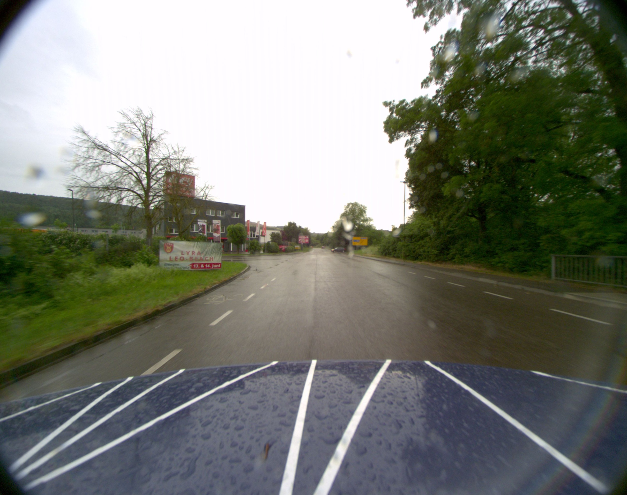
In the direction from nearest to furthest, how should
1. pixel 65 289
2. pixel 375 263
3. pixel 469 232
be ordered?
1. pixel 65 289
2. pixel 469 232
3. pixel 375 263

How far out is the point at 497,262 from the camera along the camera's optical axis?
38.5 ft

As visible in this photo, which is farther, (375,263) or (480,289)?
(375,263)

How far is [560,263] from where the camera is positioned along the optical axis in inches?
354

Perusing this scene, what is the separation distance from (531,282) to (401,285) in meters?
4.91

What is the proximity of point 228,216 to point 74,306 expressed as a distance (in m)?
52.2

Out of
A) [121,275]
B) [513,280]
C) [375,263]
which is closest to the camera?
[121,275]

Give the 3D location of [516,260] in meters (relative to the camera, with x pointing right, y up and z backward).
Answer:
(10.07, -0.53, -10.97)

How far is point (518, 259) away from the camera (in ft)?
36.1

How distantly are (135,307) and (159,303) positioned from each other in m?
0.54

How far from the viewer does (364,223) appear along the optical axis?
67.0 m

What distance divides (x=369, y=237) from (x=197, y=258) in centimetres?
5088

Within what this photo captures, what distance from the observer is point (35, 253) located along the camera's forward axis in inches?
242

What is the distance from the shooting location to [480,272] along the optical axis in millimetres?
12238

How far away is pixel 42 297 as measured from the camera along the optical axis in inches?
221

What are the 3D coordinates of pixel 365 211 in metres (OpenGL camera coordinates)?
(16.43, 12.45, -71.72)

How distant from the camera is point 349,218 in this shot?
6782 cm

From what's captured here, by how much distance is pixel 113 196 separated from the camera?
11.8 m

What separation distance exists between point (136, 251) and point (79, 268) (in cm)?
494

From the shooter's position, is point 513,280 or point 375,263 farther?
point 375,263

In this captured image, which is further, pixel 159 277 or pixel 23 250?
pixel 159 277

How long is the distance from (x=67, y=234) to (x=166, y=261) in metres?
20.3

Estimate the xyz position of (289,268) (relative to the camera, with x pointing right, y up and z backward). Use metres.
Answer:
(-1.97, -1.47, -17.15)
